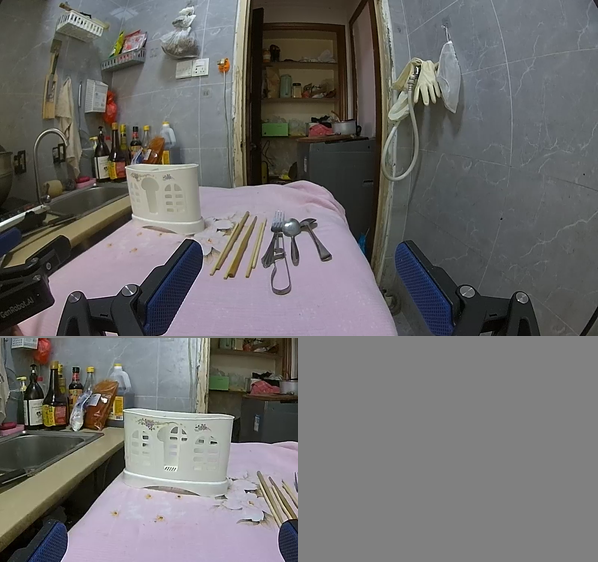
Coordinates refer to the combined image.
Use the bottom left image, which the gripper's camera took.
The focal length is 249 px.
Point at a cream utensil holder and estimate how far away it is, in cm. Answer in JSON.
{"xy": [176, 447], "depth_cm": 39.4}
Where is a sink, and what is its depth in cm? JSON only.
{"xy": [28, 449], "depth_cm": 80.7}
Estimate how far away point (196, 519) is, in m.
0.332
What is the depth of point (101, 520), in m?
0.315
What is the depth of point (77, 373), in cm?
97.5
